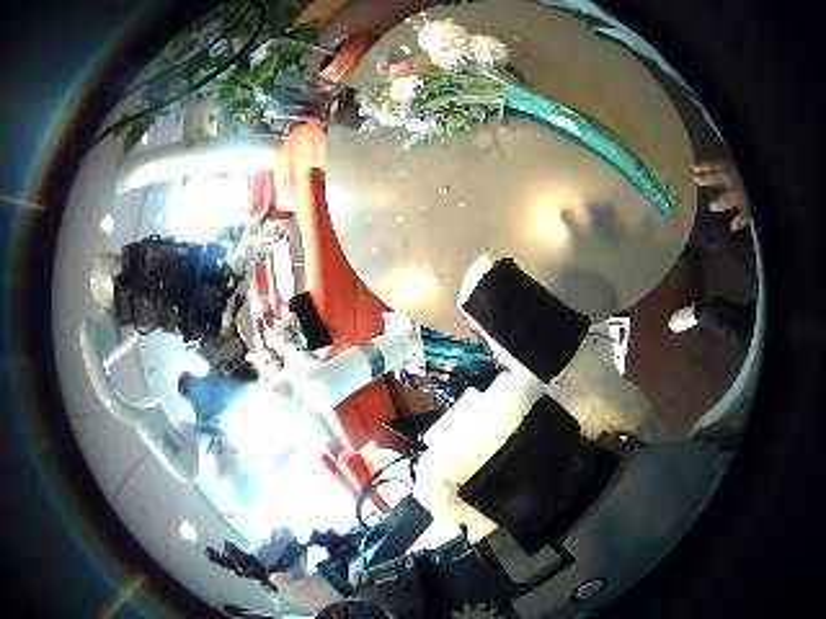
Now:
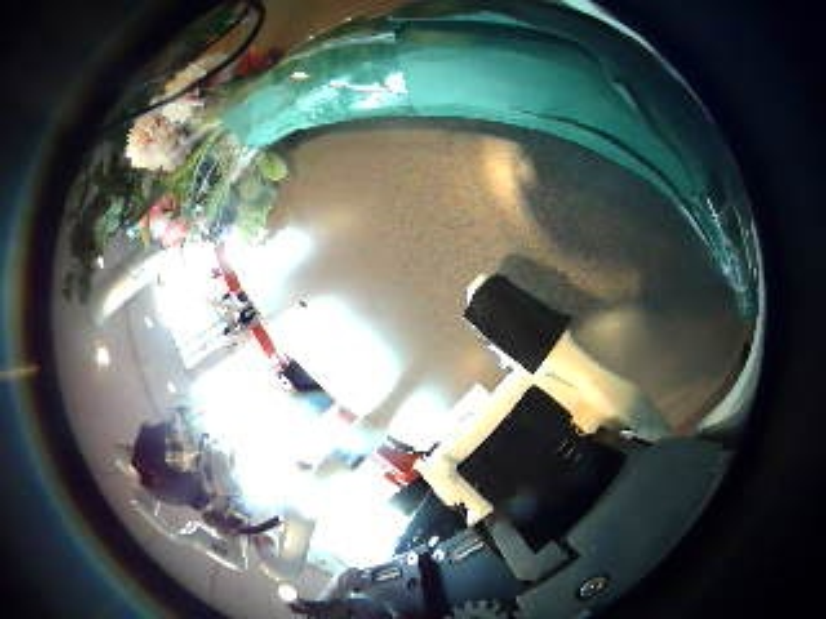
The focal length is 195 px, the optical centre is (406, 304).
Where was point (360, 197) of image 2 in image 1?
[543, 148]
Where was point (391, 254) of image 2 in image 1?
[548, 170]
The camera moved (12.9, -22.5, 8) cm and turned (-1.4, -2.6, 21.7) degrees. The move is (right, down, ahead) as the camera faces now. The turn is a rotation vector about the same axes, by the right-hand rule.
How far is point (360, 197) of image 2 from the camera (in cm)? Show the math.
In image 1: (543, 148)
Lens distortion: too large to triangulate
Depth ≈ 9.4 cm
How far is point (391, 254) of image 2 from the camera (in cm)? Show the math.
In image 1: (548, 170)
Lens distortion: too large to triangulate
Depth ≈ 10.2 cm
